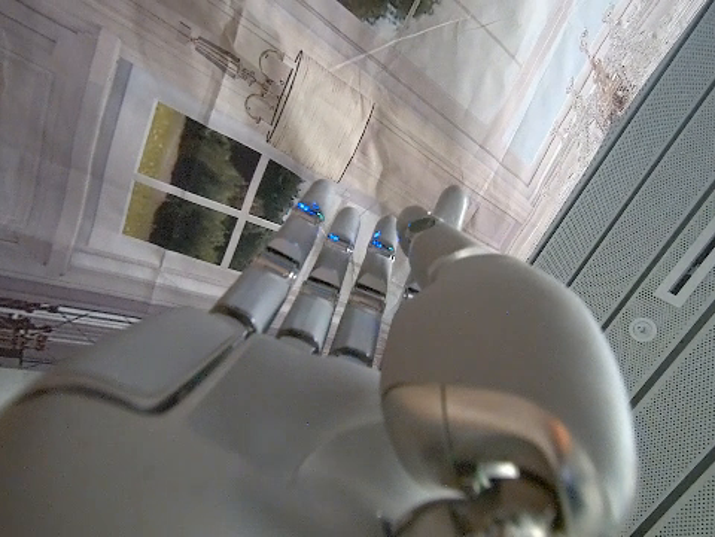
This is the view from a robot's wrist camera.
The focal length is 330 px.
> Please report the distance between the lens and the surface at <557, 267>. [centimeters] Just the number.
130.6
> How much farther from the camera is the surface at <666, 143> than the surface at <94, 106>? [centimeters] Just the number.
71.7
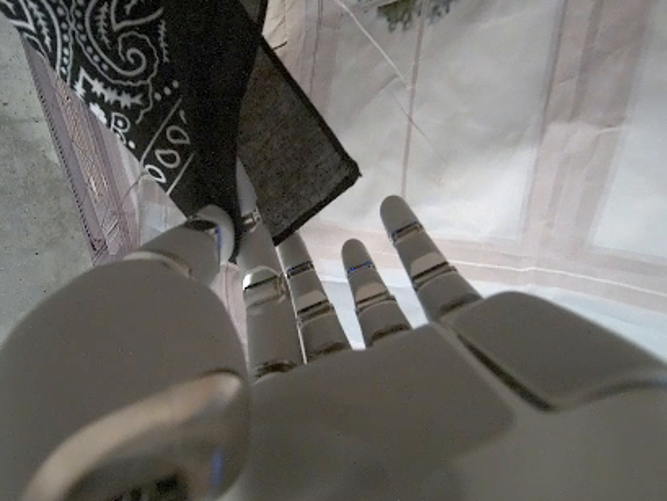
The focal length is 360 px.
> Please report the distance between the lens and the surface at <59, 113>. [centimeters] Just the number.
54.7
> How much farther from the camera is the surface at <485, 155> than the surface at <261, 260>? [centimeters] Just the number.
13.6
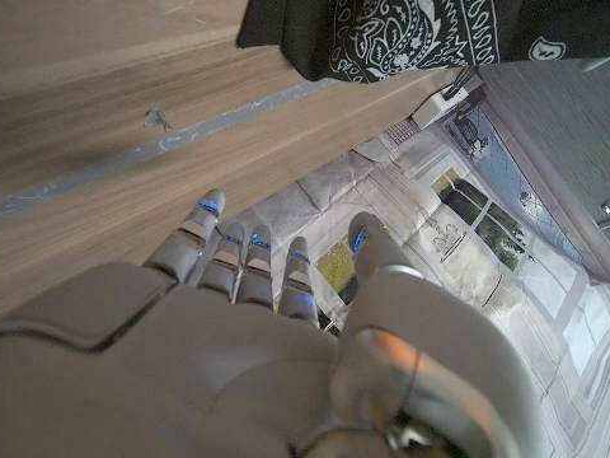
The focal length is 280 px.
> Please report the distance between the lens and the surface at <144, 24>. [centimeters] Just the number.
14.0
